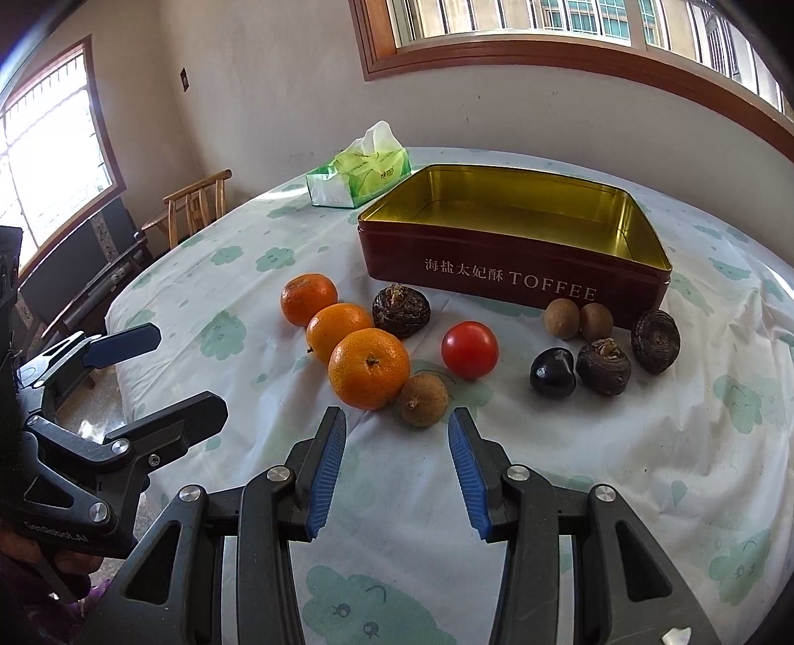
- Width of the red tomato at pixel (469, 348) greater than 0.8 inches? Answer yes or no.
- Yes.
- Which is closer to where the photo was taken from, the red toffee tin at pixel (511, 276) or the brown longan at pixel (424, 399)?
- The brown longan.
